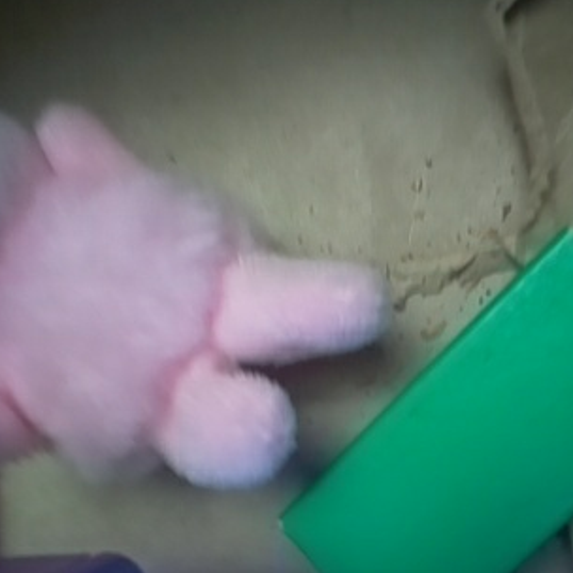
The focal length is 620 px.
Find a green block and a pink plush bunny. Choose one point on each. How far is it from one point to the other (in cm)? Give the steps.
Green block: pixel (570, 374), depth ≈ 8.4 cm
Pink plush bunny: pixel (85, 300), depth ≈ 7.5 cm
Offset across the image ≈ 6.2 cm
Depth offset = 8.4 − 7.5 = 0.9 cm
Straight-line distance = √(offset across the image² + depth offset²) = √(6.2² + 0.9²) = 6.3 cm
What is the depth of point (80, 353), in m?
0.075
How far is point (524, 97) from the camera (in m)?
0.092
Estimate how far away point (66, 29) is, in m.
0.107
